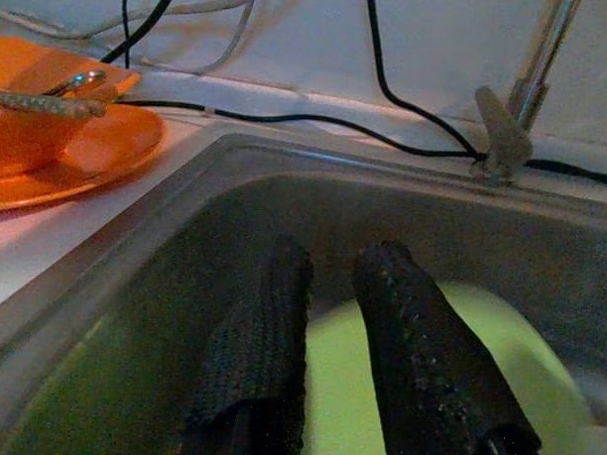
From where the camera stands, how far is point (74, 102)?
0.567 ft

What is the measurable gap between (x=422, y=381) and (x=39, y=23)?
20.33 inches

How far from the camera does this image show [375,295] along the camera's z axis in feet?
0.267

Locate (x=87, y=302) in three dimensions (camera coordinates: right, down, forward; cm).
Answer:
(-9.6, 3.4, 17.8)

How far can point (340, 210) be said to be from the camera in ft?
1.131

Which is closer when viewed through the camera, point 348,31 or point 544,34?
point 544,34

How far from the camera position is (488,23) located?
344 mm

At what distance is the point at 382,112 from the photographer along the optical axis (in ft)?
1.303

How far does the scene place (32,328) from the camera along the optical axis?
16.0cm

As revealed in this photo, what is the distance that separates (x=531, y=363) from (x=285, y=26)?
0.344 metres

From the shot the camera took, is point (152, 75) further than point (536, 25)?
Yes

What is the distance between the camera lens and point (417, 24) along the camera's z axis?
0.356m

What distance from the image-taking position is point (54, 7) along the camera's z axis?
40.9 cm

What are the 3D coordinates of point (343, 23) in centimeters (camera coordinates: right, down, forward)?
(3.7, -19.0, 37.0)

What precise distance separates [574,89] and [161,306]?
1.299 feet

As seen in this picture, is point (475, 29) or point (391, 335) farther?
point (475, 29)

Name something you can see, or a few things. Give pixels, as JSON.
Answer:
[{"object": "green plate", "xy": [338, 376]}]

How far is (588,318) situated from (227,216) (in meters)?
0.327
